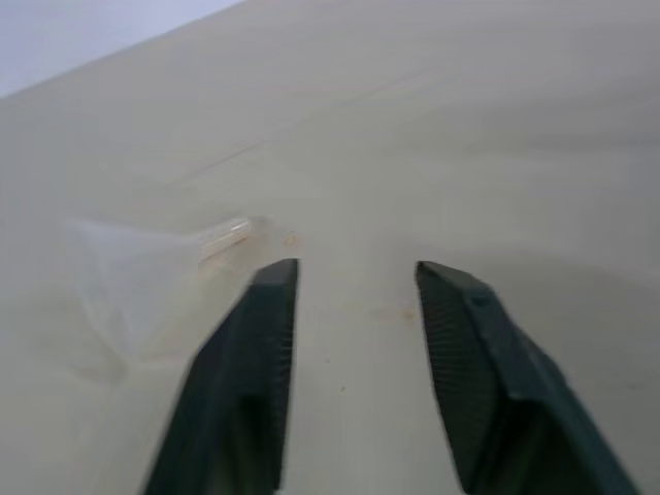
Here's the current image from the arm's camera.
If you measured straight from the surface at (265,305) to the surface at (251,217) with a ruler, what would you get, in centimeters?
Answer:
15.8cm
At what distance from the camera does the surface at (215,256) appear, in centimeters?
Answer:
20.8cm
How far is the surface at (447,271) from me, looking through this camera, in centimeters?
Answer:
9.2cm
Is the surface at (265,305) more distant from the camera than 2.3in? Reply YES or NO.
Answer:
YES
